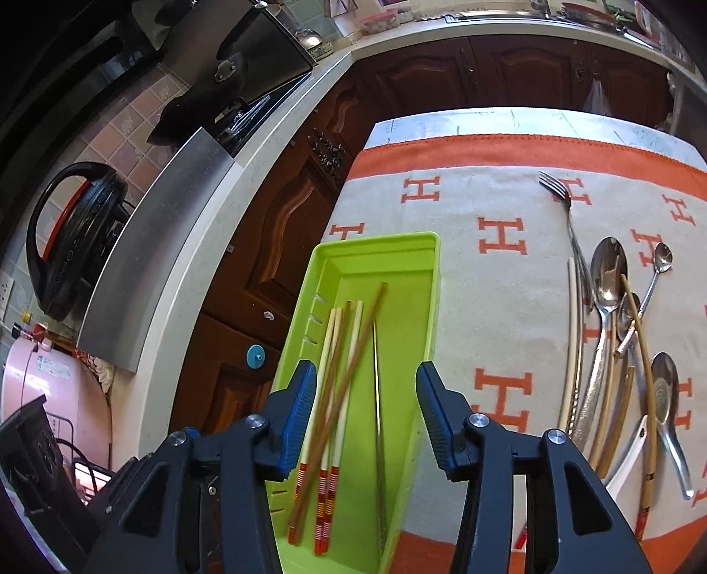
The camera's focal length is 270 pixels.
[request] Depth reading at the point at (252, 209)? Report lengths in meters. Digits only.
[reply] 0.367
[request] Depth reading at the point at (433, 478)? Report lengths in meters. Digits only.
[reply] 0.169
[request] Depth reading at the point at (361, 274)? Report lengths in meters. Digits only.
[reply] 0.273
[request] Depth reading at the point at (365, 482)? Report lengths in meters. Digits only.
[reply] 0.185
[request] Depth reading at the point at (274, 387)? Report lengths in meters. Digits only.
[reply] 0.203
